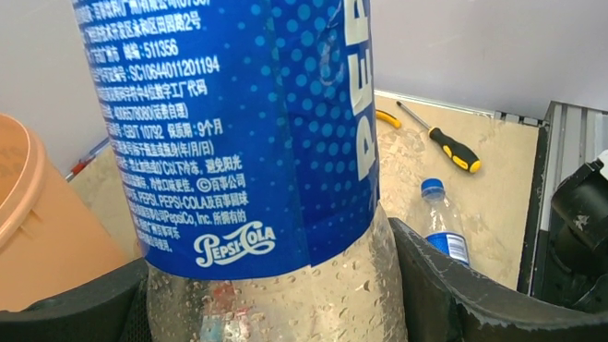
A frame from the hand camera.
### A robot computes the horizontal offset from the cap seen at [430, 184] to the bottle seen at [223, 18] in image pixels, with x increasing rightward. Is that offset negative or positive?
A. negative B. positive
A

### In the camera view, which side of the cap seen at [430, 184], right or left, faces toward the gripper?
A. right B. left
B

